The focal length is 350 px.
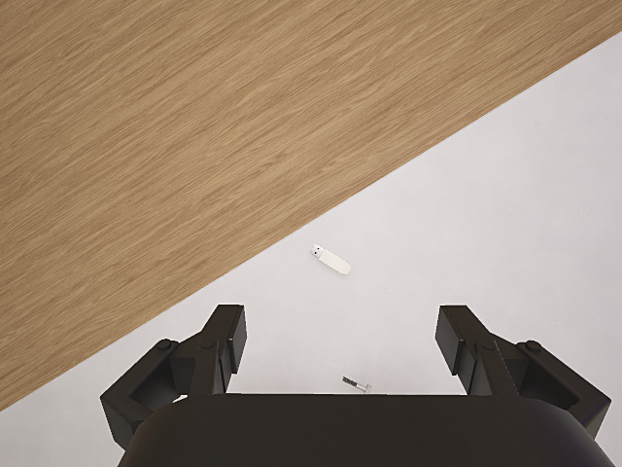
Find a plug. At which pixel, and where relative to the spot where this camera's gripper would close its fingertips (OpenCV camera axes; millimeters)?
(330, 260), offset (9, -9, 222)

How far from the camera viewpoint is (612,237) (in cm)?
34.9

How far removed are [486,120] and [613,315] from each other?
0.767 ft

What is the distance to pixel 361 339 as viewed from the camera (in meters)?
0.37

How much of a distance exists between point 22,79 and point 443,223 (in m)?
1.48

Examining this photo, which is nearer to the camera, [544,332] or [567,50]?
[544,332]

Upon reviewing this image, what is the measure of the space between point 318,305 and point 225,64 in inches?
39.33

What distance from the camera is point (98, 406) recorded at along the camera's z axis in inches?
15.75

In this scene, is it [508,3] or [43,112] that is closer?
[508,3]

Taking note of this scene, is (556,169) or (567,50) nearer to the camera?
(556,169)

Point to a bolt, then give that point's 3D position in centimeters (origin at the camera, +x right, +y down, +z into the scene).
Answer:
(358, 385), at (4.9, 15.9, 36.2)

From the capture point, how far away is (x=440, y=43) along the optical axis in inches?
41.04

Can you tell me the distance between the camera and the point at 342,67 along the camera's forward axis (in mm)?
1071

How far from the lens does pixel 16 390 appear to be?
1150 millimetres

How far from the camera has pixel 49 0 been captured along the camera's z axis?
46.61 inches

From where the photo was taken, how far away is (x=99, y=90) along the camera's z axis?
1153 mm

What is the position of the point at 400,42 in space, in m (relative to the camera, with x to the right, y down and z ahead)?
(0.273, -0.580, 1.055)

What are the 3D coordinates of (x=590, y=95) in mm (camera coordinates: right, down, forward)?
(286, -141, 356)

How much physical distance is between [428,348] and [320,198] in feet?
2.44
